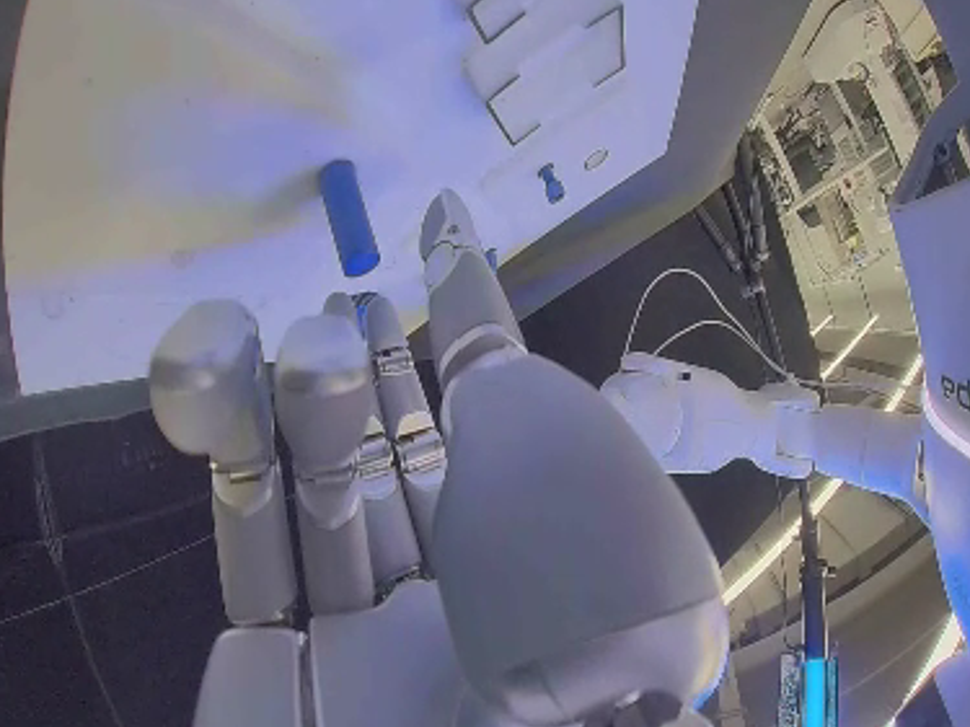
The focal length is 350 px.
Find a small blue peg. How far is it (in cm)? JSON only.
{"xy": [347, 216], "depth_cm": 13.1}
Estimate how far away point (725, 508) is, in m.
1.017
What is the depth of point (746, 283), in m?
0.631
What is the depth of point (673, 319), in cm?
71.4
